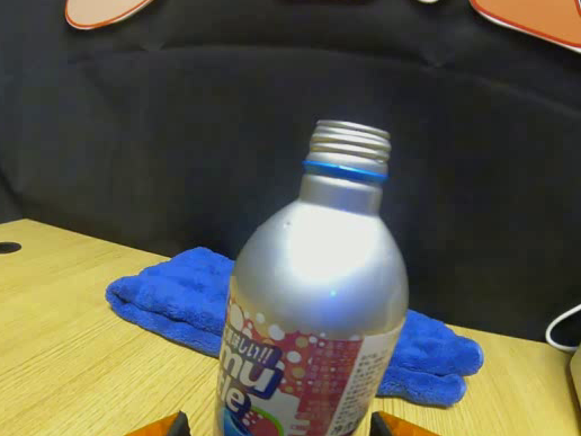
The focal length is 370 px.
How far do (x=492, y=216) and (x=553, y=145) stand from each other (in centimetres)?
11.7

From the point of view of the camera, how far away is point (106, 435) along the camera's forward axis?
0.16 meters

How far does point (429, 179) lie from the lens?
1.182 feet

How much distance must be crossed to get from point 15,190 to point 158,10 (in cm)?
46.8

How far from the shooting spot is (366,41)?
0.33 metres

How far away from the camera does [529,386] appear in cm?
27.6

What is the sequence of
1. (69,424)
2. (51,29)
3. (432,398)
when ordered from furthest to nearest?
(51,29) > (432,398) > (69,424)

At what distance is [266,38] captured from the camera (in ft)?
1.16

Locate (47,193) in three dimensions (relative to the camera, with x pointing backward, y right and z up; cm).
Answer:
(-53.3, -42.3, 6.6)

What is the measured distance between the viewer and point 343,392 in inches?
3.84

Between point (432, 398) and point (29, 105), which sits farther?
point (29, 105)

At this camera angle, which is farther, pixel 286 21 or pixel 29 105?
pixel 29 105

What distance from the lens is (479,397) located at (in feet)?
0.86

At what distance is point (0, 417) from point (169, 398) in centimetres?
13.0

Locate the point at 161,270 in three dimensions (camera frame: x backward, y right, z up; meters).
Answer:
(-0.362, -0.137, -0.061)

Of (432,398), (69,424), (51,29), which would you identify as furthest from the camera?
(51,29)

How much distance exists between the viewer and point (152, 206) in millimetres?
475

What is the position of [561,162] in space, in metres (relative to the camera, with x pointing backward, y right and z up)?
(-0.308, 0.291, 0.081)

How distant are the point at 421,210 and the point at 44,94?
0.59 meters

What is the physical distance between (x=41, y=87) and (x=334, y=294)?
0.63 metres

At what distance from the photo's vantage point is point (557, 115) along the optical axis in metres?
0.29

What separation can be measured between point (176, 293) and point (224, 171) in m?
0.18
